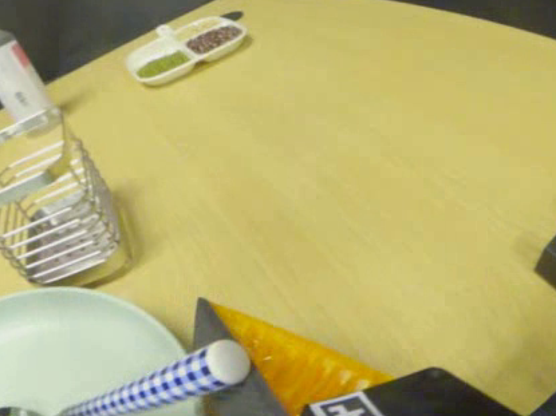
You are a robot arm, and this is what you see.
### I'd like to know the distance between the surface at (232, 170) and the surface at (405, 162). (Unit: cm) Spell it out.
Thirteen centimetres.

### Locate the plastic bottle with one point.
(11, 67)

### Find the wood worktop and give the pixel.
(362, 178)

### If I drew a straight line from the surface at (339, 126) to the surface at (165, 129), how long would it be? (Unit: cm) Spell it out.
Seventeen centimetres.

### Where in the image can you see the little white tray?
(185, 51)

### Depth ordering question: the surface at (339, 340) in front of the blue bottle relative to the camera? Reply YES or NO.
Not visible.

